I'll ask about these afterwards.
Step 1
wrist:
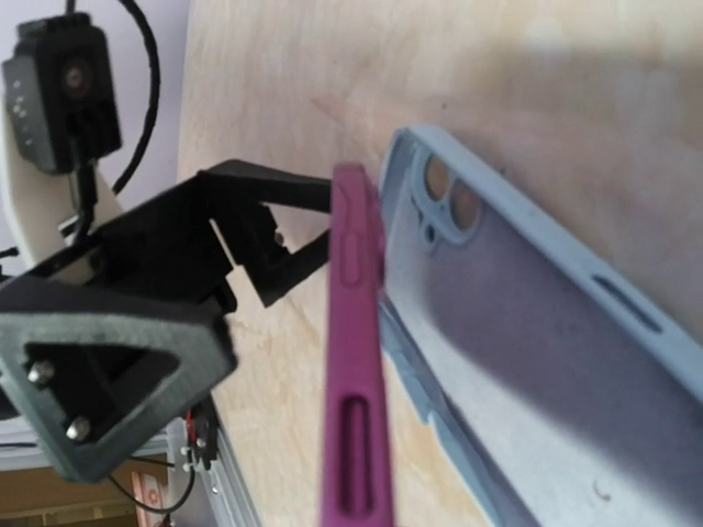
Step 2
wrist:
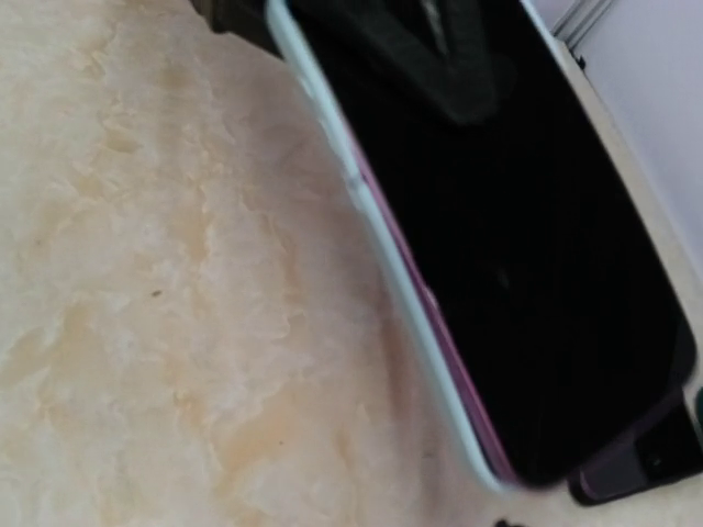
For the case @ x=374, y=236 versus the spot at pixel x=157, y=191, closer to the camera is the case @ x=374, y=236.
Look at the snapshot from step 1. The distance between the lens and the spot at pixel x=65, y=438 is 0.154 m.
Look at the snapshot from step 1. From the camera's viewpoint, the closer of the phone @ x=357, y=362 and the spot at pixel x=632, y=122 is the phone @ x=357, y=362.
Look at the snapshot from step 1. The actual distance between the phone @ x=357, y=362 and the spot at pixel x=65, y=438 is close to 0.125 m.
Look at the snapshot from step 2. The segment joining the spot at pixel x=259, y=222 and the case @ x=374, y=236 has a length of 0.186 m.
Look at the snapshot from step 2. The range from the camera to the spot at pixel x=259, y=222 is 0.307 m.
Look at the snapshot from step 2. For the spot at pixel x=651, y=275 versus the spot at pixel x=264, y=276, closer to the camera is the spot at pixel x=651, y=275.
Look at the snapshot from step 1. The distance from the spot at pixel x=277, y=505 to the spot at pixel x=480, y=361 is 0.247 m.
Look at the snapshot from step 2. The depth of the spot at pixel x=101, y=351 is 0.227 m.
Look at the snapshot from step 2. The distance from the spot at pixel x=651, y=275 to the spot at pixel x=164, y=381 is 0.192 m.
